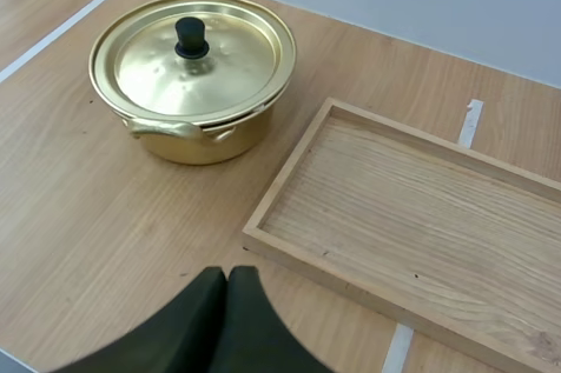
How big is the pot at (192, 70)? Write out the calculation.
True size ≈ 16.7 cm
Edges: (146, 4), (259, 141)
Size in the image = √((259 − 146)² + (141 − 4)²) = 178 px
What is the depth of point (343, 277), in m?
0.317
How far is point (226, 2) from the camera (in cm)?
42.5
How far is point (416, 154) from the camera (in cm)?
40.3
